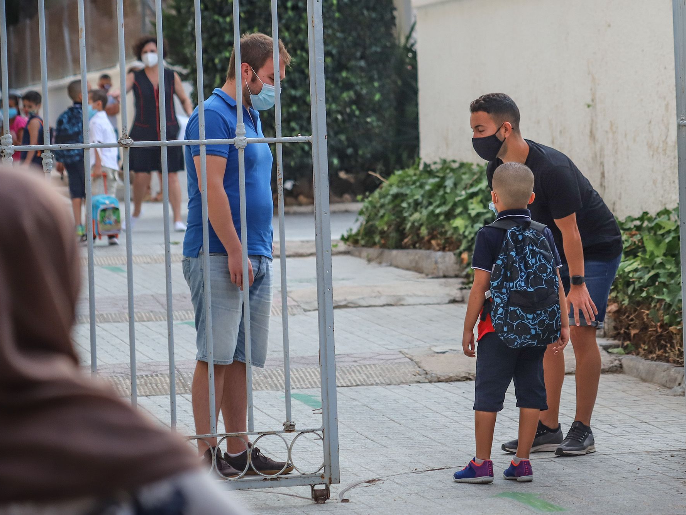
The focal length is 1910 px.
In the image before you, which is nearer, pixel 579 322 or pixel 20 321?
pixel 20 321

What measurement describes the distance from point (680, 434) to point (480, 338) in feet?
6.63

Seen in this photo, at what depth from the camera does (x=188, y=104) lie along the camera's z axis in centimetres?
2257

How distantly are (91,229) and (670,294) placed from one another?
567 centimetres

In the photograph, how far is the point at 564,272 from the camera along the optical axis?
9476mm

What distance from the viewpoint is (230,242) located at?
7970 mm

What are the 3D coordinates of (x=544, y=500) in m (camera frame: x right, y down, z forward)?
(0.86, 1.03, 8.17)

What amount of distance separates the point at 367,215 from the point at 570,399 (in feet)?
35.6

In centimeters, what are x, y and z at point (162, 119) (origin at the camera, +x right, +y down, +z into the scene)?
(-74, -57, 790)

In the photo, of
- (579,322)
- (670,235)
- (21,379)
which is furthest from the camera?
(670,235)

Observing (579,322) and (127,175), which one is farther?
(579,322)

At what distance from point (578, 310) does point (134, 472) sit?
695 centimetres

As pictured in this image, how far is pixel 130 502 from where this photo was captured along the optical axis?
2537 millimetres

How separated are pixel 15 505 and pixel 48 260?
323mm

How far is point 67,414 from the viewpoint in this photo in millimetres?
2469

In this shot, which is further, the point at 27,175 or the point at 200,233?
the point at 200,233

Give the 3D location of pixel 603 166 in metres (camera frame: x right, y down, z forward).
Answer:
(2.52, -0.88, 18.55)

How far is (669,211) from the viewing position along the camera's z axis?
1497 centimetres

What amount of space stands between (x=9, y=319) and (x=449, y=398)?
948cm

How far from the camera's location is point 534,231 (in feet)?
27.5

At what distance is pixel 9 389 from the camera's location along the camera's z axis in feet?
7.89

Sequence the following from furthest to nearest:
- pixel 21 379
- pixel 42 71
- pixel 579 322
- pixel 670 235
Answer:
pixel 670 235 > pixel 579 322 > pixel 42 71 > pixel 21 379

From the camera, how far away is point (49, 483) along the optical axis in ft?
7.89
